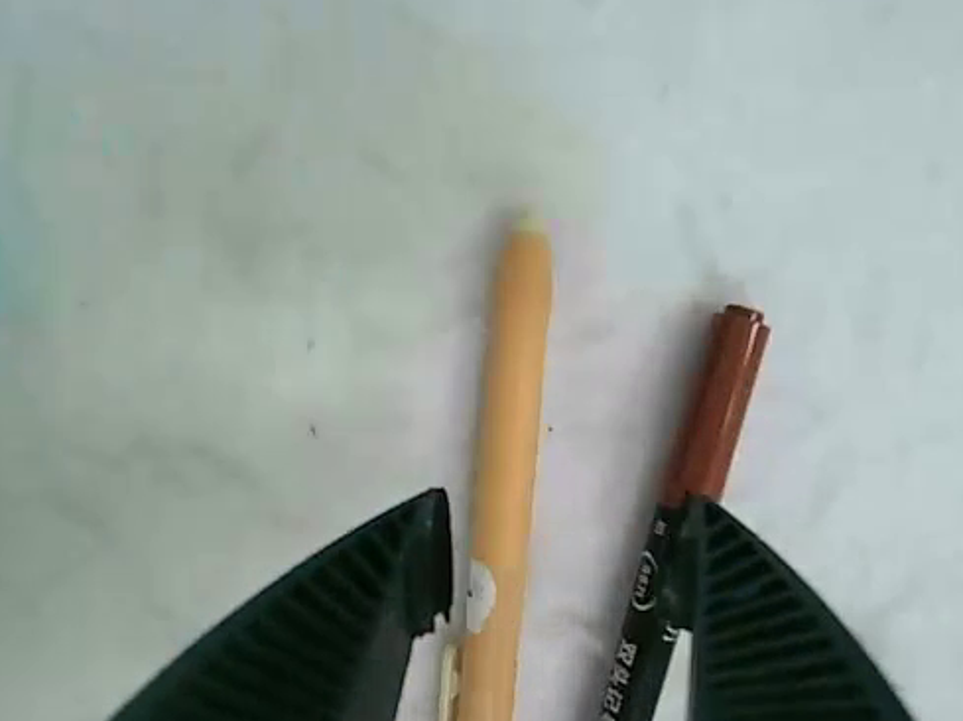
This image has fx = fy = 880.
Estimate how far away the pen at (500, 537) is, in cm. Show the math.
Real size ≈ 1.1 cm
Edge pixels: (472, 535), (527, 540)
Size in pixels = sqrt((527 - 472)^2 + (540 - 535)^2) = 55 px
Distance from the camera = focal length * real size / size in pixels = 880 * 1.1 / 55 = 17.6 cm
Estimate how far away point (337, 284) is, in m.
0.168
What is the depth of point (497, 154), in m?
0.167
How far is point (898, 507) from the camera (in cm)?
18.0
